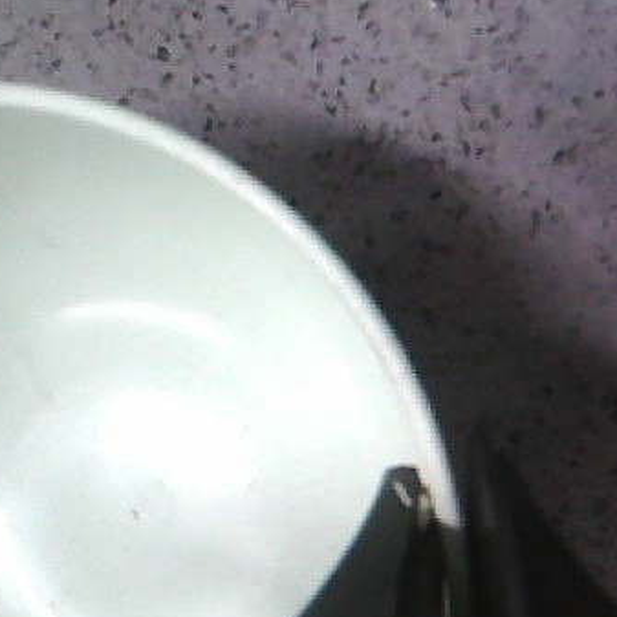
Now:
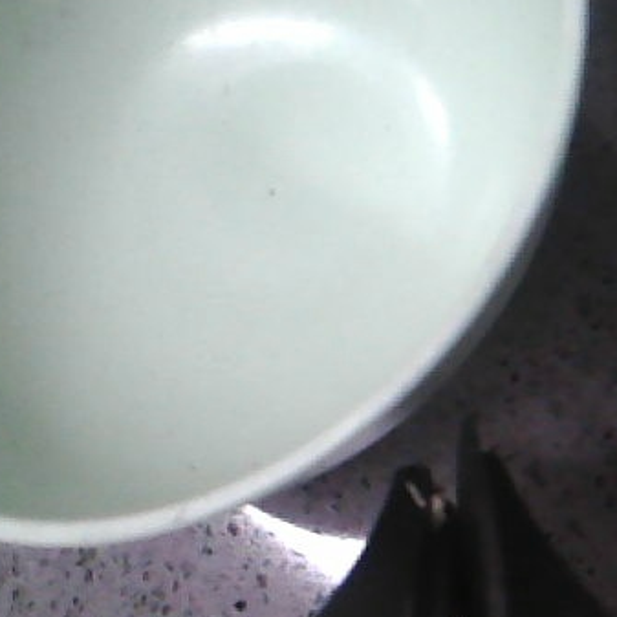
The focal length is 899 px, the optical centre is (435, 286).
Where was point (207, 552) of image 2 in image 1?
out of view
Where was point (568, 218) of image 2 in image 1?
[461, 445]
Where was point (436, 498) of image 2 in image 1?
on the gripper
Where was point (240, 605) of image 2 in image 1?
out of view
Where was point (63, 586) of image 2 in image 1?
out of view
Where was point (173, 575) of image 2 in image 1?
out of view
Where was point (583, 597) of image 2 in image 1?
on the gripper
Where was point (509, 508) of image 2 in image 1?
on the gripper
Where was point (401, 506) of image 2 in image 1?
on the gripper
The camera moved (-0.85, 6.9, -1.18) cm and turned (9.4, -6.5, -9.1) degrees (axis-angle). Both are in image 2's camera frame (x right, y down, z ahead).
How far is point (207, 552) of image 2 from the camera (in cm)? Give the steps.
Same point in image 1: out of view, so can't triangulate
Estimated depth ≈ 16.6 cm
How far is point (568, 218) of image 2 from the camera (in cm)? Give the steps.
Same point in image 1: (461, 445)
Lens distortion: small
With the camera's turn undone = (461, 445) rotated by (-9.4, 6.5, 9.1) degrees = (528, 615)
Shift in y = 615 - 218 = 397 px
Pixels from centre = 615 - 286 = 329 px
Depth = (focal length * move down - pixels from centre * move ahead) / shift = (899 * 6.9 - 329 * (-1.18)) / 397 = (6203.1 - (-388.22)) / 397 = 6591.32 / 397 = 16.6 cm
